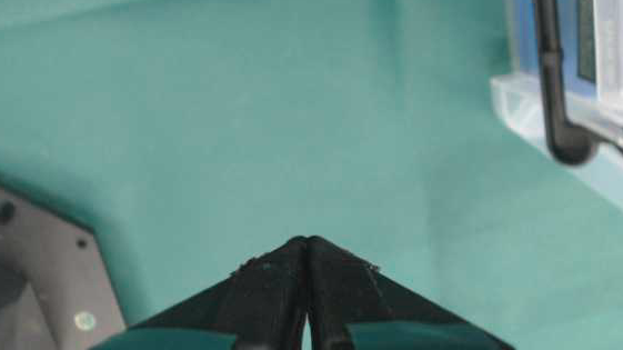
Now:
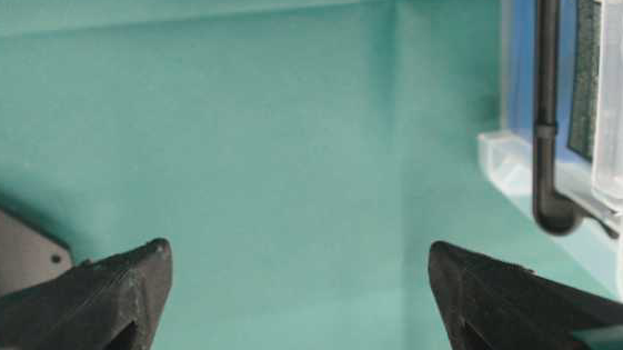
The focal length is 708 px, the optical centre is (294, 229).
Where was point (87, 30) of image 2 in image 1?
[87, 13]
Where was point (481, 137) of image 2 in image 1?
[493, 81]
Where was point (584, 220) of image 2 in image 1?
[600, 147]
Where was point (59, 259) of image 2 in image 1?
[85, 243]
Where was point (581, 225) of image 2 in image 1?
[597, 152]
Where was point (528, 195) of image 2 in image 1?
[542, 130]
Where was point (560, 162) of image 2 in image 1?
[571, 91]
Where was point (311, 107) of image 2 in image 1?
[317, 68]
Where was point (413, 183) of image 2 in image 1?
[429, 136]
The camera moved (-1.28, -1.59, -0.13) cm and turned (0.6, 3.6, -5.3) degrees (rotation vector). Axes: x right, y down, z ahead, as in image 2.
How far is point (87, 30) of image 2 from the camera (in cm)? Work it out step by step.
Same point in image 1: (87, 13)
Lens distortion: small
Corrected for the turn = (87, 13) rotated by (-0.6, -3.6, 5.3) degrees = (60, -4)
Shift in y = -4 - 30 = -34 px
Pixels from centre = -4 - 229 = -233 px
Depth = (focal length * move down - pixels from centre * move ahead) / shift = (708 * (-1.59) - (-233) * (-0.13)) / (-34) = (-1125.72 - 30.29) / (-34) = -1156.01 / (-34) = 34.0 cm
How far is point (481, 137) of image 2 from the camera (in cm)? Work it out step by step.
Same point in image 1: (493, 81)
Lens distortion: small
Corrected for the turn = (493, 81) rotated by (-0.6, -3.6, 5.3) degrees = (458, 108)
Shift in y = 108 - 137 = -29 px
Pixels from centre = 108 - 229 = -121 px
Depth = (focal length * move down - pixels from centre * move ahead) / shift = (708 * (-1.59) - (-121) * (-0.13)) / (-29) = (-1125.72 - 15.73) / (-29) = -1141.45 / (-29) = 39.4 cm
